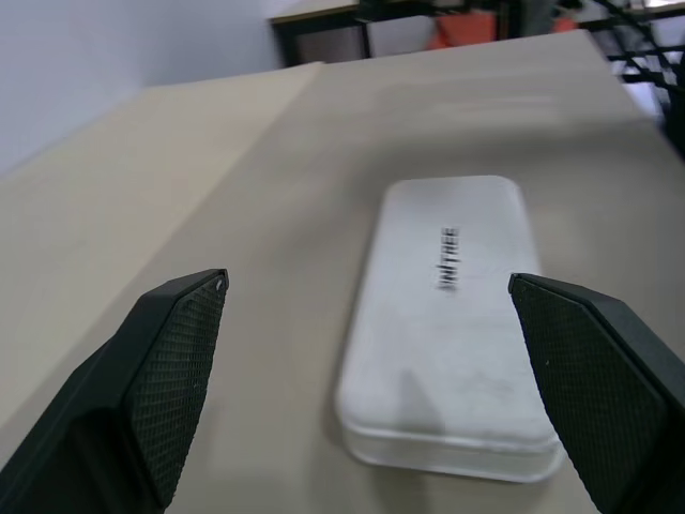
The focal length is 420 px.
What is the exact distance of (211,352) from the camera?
93mm

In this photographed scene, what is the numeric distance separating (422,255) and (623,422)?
0.158 metres

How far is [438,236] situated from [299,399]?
0.371 ft

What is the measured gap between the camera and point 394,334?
178mm

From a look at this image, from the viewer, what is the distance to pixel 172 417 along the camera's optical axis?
2.80 inches

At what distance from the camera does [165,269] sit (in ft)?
0.957

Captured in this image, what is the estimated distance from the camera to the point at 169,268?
0.292 m

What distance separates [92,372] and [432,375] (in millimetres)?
125

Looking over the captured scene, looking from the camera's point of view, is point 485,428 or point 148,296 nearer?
point 148,296

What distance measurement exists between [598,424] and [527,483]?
0.285 feet

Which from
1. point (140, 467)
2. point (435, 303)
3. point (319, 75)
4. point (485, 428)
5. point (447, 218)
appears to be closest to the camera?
point (140, 467)

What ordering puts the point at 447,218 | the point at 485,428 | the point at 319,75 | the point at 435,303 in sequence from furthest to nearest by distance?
1. the point at 319,75
2. the point at 447,218
3. the point at 435,303
4. the point at 485,428

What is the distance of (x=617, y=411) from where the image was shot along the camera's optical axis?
65 millimetres

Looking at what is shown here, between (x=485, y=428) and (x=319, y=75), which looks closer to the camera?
(x=485, y=428)

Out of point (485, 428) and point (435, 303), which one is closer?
point (485, 428)

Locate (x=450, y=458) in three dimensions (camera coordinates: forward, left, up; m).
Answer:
(0.145, -0.038, -0.068)

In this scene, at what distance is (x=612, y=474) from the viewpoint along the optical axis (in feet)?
0.216

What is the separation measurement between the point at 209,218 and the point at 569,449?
0.307m

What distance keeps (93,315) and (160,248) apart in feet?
0.228

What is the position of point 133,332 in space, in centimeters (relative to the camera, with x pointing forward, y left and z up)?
(6.7, 3.3, -1.1)

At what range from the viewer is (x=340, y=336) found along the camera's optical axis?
0.205m

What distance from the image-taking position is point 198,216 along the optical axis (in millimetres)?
345

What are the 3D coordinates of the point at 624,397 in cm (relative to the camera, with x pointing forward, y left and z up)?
(6.3, -4.3, -2.1)
